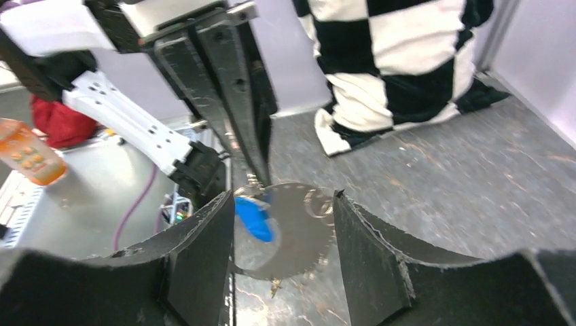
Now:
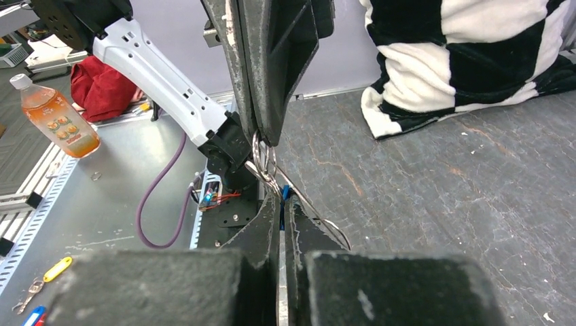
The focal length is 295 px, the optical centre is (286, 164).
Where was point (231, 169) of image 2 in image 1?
[200, 192]
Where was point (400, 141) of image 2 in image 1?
[349, 157]
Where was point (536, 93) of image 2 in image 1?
[457, 112]
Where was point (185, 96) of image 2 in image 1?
[151, 132]
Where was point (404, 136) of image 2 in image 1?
[352, 153]
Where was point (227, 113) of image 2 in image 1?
[191, 143]
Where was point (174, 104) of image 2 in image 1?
[141, 140]
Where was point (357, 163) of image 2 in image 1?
[312, 178]
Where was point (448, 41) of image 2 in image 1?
[382, 73]
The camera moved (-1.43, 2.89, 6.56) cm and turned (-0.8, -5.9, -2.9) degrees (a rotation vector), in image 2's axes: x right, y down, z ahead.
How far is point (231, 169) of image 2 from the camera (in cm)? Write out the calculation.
In image 1: (200, 192)
Lens distortion: small
Without the rotation = (200, 192) rotated by (0.8, 5.9, 2.9) degrees = (231, 184)
Shift in y = 184 − 169 = 15 px
Pixels from centre = 184 − 164 = 20 px
Depth = (focal length × move down − pixels from centre × move ahead) ÷ shift = (295 × 2.89 − 20 × 6.56) ÷ 15 = (852.55 − 131.2) ÷ 15 = 721.35 ÷ 15 = 48.1 cm
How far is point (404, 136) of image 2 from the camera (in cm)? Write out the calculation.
In image 1: (352, 153)
Lens distortion: small
Without the rotation = (352, 153) rotated by (0.8, 5.9, 2.9) degrees = (385, 153)
Shift in x = 385 − 404 = -19 px
Pixels from centre = 385 − 286 = 99 px
Depth = (focal length × move right − pixels from centre × move ahead) ÷ shift = (295 × (-1.43) − 99 × 6.56) ÷ (-19) = (-421.85 − 649.44) ÷ (-19) = -1071.29 ÷ (-19) = 56.4 cm
